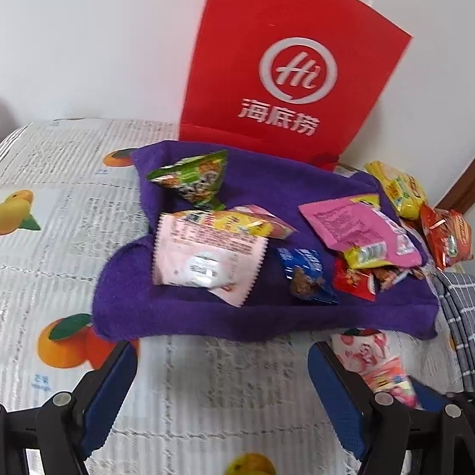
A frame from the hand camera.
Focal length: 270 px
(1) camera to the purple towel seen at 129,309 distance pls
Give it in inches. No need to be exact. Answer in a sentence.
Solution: The depth of the purple towel seen at 129,309 is 7 inches.
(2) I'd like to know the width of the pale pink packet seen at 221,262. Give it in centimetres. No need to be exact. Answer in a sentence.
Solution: Measured across, the pale pink packet seen at 221,262 comes to 4 centimetres.
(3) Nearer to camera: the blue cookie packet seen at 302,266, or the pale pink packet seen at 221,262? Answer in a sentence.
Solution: Depth-wise, of the blue cookie packet seen at 302,266 and the pale pink packet seen at 221,262, the nearer is the pale pink packet.
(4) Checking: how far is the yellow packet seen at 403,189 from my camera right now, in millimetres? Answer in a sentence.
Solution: The yellow packet seen at 403,189 has a depth from the camera of 355 millimetres.
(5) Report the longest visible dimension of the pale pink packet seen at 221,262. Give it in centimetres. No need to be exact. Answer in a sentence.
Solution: Lengthwise, the pale pink packet seen at 221,262 comes in at around 8 centimetres.
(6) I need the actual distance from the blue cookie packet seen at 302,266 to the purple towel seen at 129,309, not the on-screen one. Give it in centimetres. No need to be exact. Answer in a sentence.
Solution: The direct distance between the blue cookie packet seen at 302,266 and the purple towel seen at 129,309 works out to 16 centimetres.
